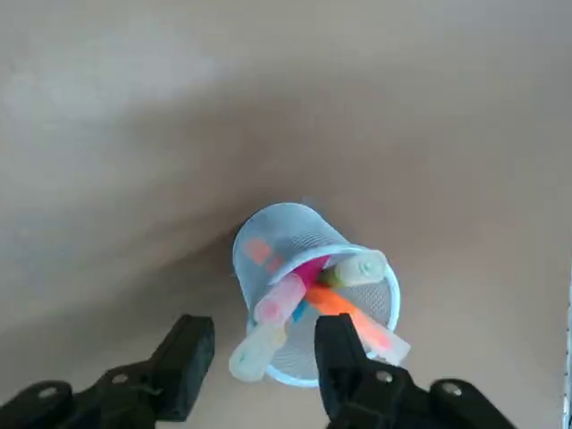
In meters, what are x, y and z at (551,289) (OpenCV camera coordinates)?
(0.296, 0.080, 0.386)

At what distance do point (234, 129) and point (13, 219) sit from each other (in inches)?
5.96

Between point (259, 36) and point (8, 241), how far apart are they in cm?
20.9

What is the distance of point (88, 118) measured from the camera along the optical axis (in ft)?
0.69

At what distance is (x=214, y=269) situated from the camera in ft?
0.87

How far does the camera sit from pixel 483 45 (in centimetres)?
27.2

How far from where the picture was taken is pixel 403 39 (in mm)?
253

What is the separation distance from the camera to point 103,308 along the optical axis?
0.25 metres

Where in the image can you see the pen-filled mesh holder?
[291,260]

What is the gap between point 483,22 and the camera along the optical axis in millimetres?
266

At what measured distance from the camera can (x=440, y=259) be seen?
327 millimetres

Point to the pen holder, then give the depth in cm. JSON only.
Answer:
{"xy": [295, 241], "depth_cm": 19.7}

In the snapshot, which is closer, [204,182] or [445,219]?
[204,182]

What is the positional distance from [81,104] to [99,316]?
0.15m

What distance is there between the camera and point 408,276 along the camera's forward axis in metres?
0.32

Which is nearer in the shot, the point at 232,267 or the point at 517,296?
the point at 232,267

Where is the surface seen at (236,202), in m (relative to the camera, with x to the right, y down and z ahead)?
(-0.038, -0.012, 0.254)

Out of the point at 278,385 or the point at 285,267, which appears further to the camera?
the point at 278,385

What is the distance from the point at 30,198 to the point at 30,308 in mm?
79
